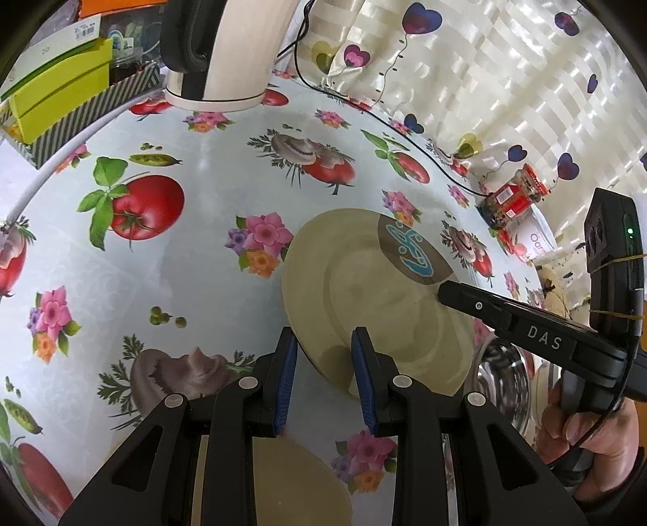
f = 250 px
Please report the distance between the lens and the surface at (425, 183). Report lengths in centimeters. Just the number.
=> 33.1
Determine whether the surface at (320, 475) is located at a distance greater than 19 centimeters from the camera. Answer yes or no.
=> no
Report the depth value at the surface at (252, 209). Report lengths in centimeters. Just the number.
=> 19.1
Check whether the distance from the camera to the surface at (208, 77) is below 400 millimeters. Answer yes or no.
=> yes
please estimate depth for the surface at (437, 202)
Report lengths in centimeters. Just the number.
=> 31.8
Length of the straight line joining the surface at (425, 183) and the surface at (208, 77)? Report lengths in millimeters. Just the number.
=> 323
